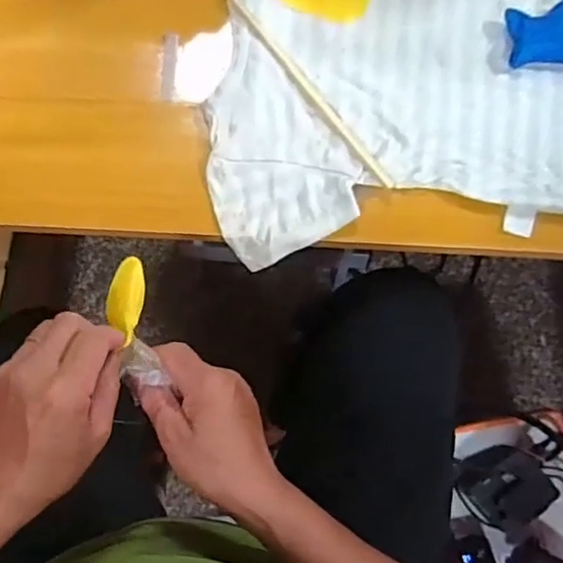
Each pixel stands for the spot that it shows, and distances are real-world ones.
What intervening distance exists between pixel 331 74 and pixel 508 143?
0.483ft

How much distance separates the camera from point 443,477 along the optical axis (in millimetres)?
734

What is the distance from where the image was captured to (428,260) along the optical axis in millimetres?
1049

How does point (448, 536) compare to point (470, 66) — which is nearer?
point (470, 66)

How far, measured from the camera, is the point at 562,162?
20.28 inches

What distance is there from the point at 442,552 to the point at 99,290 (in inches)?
25.46

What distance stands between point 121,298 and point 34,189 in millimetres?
188

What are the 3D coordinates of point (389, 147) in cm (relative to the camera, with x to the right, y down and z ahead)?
(7.8, -10.0, 50.3)

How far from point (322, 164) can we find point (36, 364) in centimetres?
28.2

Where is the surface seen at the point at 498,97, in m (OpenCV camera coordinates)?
(0.162, -0.137, 0.529)

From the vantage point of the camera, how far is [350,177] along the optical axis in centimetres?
48.4

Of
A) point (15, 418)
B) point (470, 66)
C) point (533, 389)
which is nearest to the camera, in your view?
point (15, 418)

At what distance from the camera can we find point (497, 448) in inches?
28.62

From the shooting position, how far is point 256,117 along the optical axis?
504 mm

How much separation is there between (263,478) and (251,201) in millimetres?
226

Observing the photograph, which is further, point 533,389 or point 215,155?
point 533,389

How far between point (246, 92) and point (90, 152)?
148 mm

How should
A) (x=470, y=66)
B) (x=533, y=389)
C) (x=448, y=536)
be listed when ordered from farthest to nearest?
(x=533, y=389) → (x=448, y=536) → (x=470, y=66)

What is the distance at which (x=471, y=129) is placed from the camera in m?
0.515

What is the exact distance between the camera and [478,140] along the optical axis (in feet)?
1.684

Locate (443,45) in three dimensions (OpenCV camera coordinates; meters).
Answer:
(0.122, -0.182, 0.539)

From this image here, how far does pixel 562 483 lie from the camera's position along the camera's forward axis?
2.364 feet

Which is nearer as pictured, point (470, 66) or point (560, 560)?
point (470, 66)
